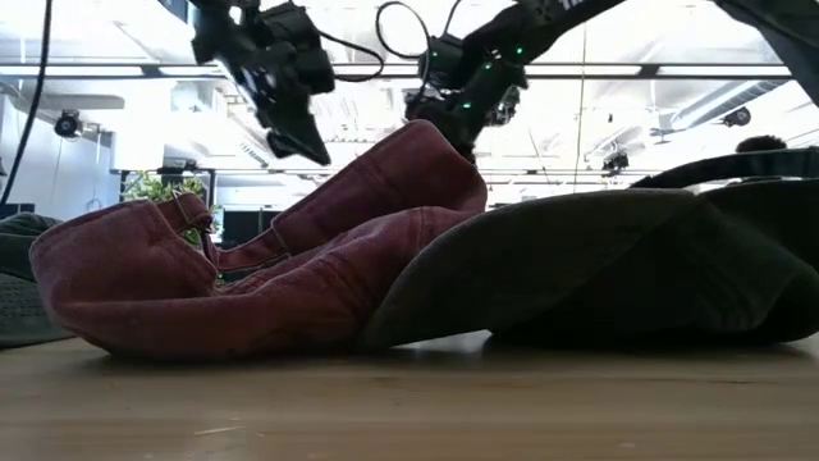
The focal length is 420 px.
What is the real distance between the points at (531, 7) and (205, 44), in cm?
40.9
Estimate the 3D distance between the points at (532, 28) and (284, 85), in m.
0.315
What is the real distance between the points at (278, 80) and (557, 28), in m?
0.357
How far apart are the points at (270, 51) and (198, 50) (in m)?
0.153
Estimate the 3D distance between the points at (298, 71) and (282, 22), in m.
0.086
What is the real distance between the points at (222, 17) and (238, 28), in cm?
2.6
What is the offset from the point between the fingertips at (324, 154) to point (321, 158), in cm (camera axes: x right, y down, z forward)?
-0.5, 0.3, 0.9
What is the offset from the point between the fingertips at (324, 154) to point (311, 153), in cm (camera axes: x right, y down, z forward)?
-1.7, -0.3, 1.0
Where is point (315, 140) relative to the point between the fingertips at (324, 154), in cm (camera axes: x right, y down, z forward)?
-0.7, -1.4, -1.4
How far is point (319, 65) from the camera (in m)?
0.503
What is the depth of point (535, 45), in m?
0.553
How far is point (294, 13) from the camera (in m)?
0.543
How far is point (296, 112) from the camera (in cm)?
48.0
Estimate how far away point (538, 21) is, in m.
0.526
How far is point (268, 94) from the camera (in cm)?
47.3
